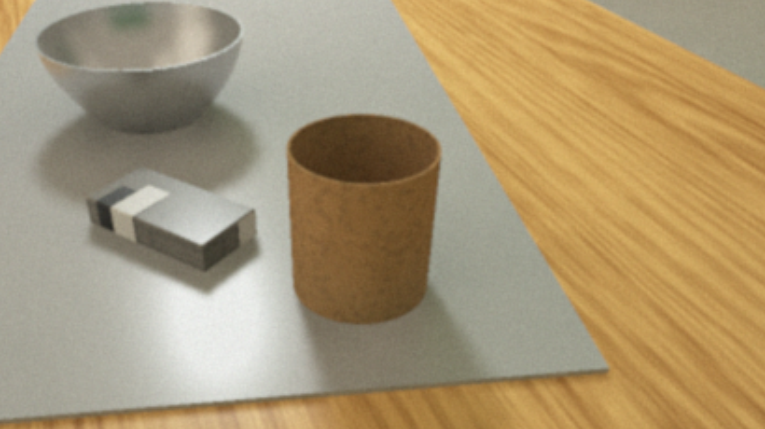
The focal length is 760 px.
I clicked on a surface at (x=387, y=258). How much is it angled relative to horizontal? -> ~89 degrees
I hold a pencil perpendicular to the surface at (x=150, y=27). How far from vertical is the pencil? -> ~68 degrees
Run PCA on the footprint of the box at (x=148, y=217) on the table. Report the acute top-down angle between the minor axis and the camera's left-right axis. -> ~61 degrees
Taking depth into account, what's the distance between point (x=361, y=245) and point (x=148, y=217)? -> ~0.12 m
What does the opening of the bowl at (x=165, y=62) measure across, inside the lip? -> ~0.12 m
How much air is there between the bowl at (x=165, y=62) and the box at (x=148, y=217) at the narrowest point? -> ~0.05 m
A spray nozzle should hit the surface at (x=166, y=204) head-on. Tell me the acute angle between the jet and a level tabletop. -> ~90 degrees
